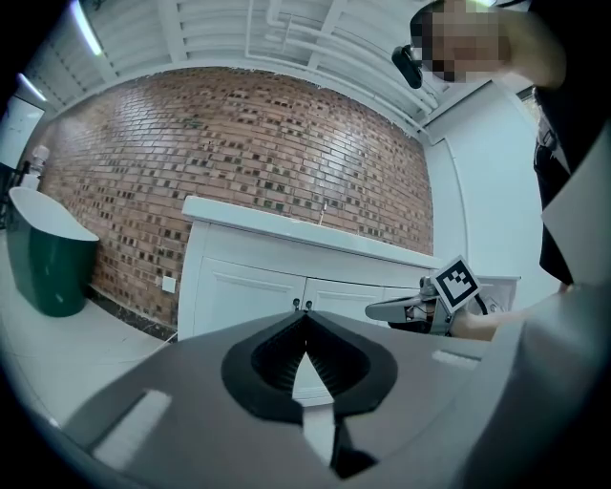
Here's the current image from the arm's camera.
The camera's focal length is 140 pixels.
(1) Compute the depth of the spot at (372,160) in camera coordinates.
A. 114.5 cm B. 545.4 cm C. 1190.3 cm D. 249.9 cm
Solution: A
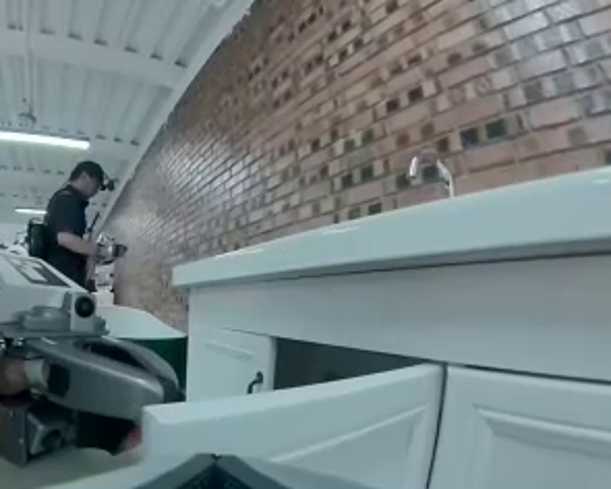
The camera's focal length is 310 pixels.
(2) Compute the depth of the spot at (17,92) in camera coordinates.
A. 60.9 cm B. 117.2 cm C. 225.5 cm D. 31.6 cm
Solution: C
